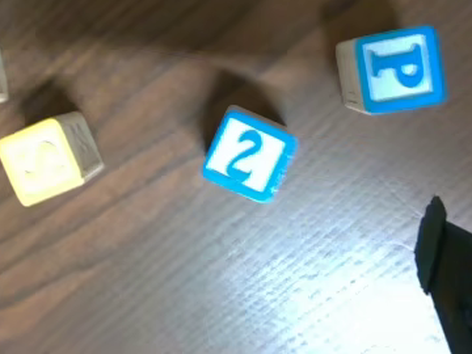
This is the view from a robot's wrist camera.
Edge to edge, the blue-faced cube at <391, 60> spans 4 centimetres.
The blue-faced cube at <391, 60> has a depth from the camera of 16 centimetres.
